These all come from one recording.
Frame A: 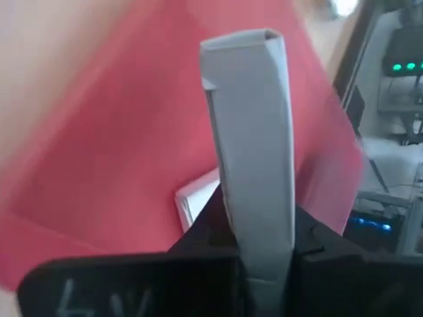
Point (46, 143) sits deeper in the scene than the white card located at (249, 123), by 9.9cm.
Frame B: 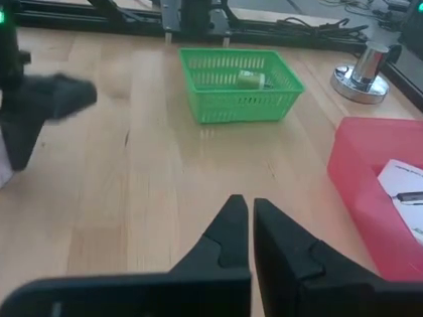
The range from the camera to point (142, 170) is 35.7cm.
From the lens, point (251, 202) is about 9.5cm away.
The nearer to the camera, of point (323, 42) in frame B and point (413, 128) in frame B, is point (413, 128) in frame B.
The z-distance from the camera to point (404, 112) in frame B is 52.9cm.
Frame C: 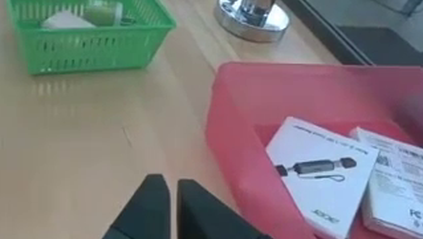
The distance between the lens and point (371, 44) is 274.8cm.
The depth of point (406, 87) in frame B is 57.4cm.
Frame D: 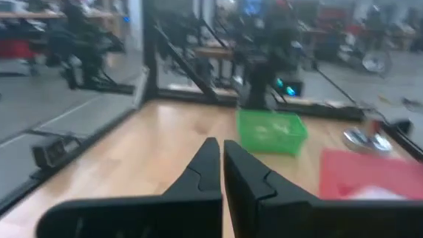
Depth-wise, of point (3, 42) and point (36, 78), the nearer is point (3, 42).
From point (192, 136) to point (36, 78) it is 364.4cm.
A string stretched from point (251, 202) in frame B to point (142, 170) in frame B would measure 27.6cm.
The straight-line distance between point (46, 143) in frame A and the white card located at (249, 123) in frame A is 13.8cm.
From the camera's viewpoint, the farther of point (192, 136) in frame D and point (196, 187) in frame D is point (192, 136) in frame D.
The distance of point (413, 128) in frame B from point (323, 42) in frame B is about 33.7cm.
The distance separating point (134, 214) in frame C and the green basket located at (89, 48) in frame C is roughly 33.5cm.
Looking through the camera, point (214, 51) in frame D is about 198.8cm away.
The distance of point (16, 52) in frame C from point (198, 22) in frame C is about 23.8cm.
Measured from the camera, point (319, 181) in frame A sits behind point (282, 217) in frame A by 25.2cm.
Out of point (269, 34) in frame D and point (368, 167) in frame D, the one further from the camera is point (269, 34) in frame D.
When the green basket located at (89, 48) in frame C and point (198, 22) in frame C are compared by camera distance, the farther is point (198, 22) in frame C.
